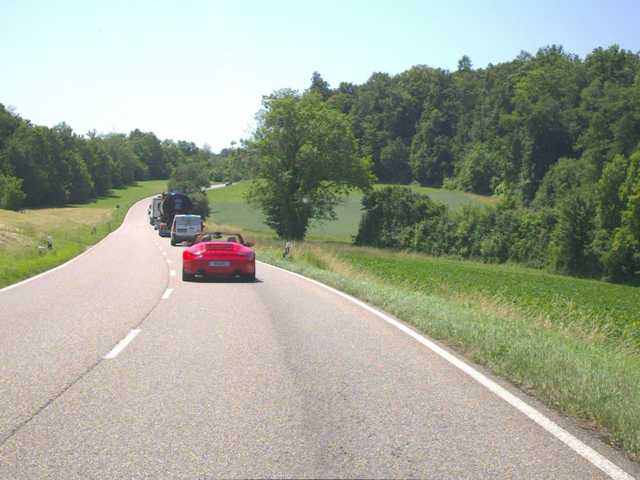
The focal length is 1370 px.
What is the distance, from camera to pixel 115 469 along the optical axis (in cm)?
837

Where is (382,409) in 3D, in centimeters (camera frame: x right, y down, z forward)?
(50, 136, 1106)

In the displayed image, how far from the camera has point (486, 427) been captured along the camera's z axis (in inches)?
404

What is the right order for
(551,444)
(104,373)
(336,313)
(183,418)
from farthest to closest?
(336,313), (104,373), (183,418), (551,444)

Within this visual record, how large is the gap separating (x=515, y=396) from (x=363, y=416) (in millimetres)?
1967

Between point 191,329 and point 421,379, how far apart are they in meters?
6.62

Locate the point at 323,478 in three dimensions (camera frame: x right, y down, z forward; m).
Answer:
(0.02, 1.41, 8.15)

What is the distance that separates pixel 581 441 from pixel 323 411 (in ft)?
7.40

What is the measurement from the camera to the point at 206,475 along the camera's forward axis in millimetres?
8215

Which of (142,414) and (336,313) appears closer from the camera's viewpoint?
(142,414)

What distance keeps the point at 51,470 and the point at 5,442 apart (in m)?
1.17

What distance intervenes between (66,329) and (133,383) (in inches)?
261

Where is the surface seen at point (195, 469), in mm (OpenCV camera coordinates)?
(-759, 1392, 8378)

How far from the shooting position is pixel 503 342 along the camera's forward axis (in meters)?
16.1

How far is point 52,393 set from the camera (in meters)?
12.1

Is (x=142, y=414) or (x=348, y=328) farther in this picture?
(x=348, y=328)

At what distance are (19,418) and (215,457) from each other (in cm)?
238

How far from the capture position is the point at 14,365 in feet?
47.1

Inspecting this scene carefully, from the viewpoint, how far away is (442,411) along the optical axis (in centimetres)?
1111

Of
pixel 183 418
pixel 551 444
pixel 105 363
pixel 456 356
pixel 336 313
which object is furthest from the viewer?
pixel 336 313

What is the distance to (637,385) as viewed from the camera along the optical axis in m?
11.9

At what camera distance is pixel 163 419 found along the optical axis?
10606 millimetres

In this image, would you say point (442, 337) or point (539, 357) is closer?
point (539, 357)
